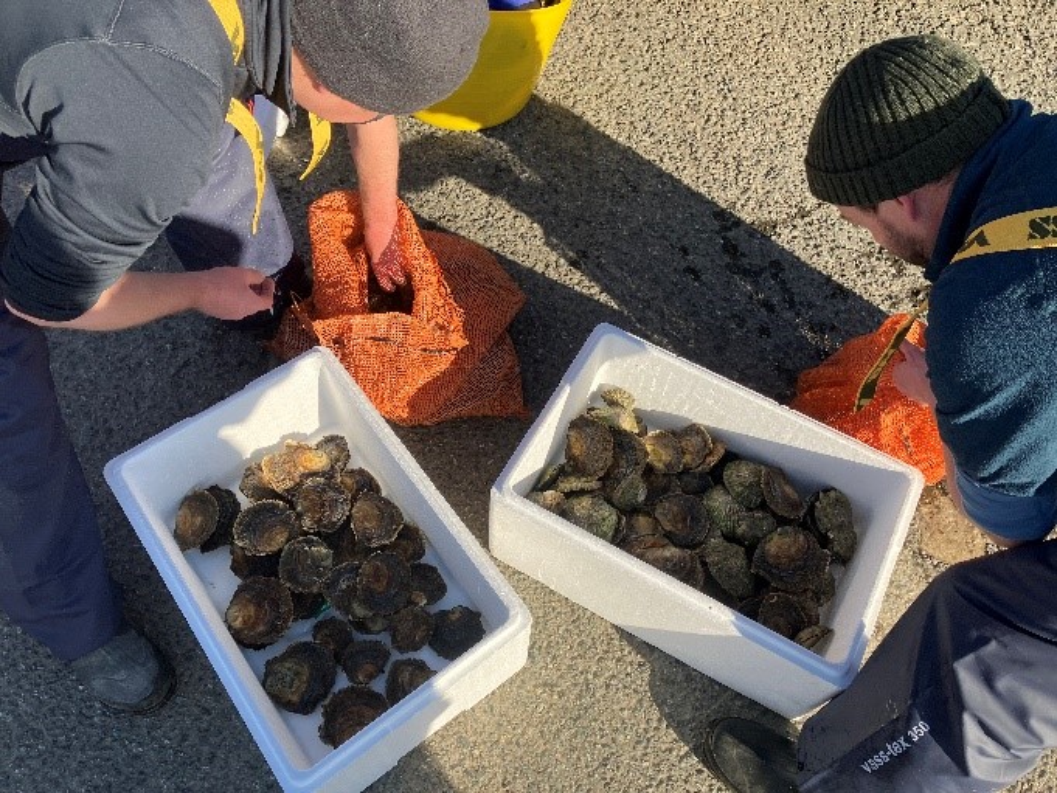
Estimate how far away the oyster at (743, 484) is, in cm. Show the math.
Endpoints: (744, 459), (745, 509)
Physical size ≈ 11.7 cm
Apparent size = √((745 − 744)² + (509 − 459)²) = 50 px
Focal length ≈ 930 px
Distance from the camera = focal length × physical size ÷ apparent size = 930 × 11.7 ÷ 50 = 217.6 cm
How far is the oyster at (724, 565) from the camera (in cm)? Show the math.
Endpoints: (713, 537), (743, 600)
Physical size ≈ 15.9 cm
Apparent size = √((743 − 713)² + (600 − 537)²) = 70 px
Distance from the camera = focal length × physical size ÷ apparent size = 930 × 15.9 ÷ 70 = 211.2 cm
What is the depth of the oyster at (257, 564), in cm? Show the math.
Endpoints: (230, 560), (277, 571)
Physical size ≈ 10.6 cm
Apparent size = √((277 − 230)² + (571 − 560)²) = 48 px
Distance from the camera = focal length × physical size ÷ apparent size = 930 × 10.6 ÷ 48 = 205.4 cm
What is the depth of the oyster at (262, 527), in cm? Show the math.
Endpoints: (232, 528), (300, 528)
Physical size ≈ 14.8 cm
Apparent size = 300 − 232 = 68 px
Distance from the camera = focal length × physical size ÷ apparent size = 930 × 14.8 ÷ 68 = 202.4 cm
